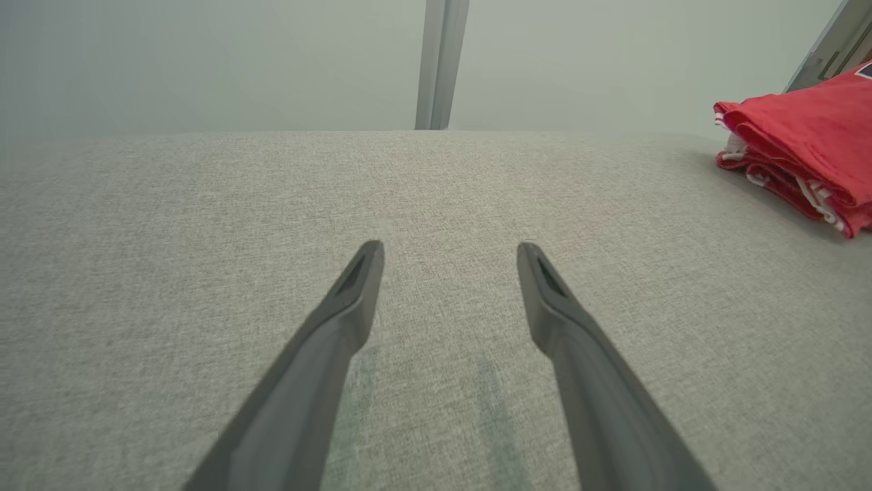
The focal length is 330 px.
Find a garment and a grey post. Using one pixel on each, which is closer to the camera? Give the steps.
Garment: at (804, 144), depth ≈ 28.7 cm
Grey post: at (443, 62), depth ≈ 58.9 cm
Compare the depths: 28.7 < 58.9
Closer to the camera: garment
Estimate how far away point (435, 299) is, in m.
0.155
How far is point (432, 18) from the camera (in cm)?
53.6
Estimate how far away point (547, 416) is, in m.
0.122
